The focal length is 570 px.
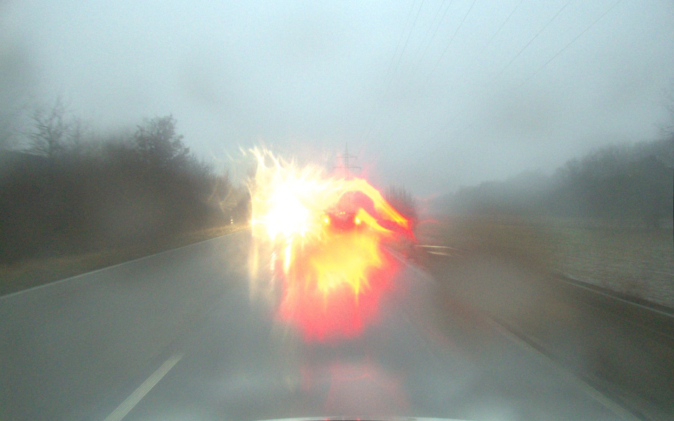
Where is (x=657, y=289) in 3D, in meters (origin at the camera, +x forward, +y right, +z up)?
(6.11, 3.39, -0.85)

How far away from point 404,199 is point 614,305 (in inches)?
1453

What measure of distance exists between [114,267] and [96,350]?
895 centimetres

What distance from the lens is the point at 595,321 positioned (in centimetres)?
725

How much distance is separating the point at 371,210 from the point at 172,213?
13111 mm

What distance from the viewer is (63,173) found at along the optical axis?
82.2 ft

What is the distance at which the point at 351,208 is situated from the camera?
2011 centimetres

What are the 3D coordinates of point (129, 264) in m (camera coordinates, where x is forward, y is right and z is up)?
(15.60, -5.86, -1.50)

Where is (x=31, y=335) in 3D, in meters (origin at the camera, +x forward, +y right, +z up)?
(6.73, -3.70, -1.45)

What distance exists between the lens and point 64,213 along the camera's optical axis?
21.3 m

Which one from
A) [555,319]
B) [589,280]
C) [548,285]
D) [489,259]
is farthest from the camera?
[489,259]

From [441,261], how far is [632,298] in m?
8.70

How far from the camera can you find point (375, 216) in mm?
38370

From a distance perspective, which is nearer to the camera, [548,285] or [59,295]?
[548,285]

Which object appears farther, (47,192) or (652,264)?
(47,192)

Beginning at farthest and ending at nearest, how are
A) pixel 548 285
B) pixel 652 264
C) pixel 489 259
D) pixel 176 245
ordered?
pixel 176 245 → pixel 489 259 → pixel 548 285 → pixel 652 264

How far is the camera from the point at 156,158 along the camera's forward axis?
3574 centimetres

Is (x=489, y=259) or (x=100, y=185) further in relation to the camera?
(x=100, y=185)

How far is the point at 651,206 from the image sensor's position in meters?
5.95

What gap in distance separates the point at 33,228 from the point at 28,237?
34 centimetres

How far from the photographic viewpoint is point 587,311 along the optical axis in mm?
7607

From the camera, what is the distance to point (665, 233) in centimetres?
575

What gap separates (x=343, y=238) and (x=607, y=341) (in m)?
13.9
